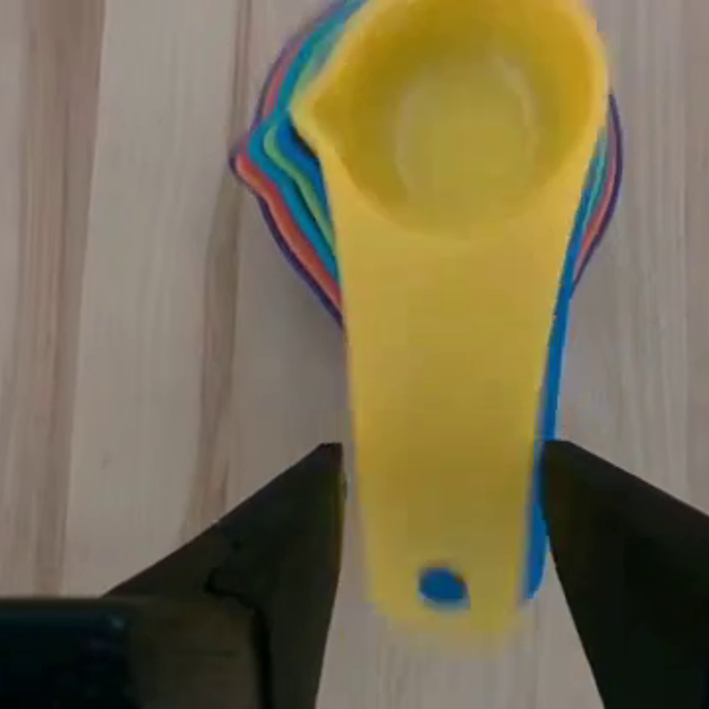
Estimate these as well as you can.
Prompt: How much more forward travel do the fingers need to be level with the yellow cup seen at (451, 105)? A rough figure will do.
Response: 4 cm

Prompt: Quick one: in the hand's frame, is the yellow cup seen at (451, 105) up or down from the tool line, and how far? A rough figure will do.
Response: 6 cm up

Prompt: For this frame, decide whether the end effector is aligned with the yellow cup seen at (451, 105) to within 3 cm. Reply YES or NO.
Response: NO

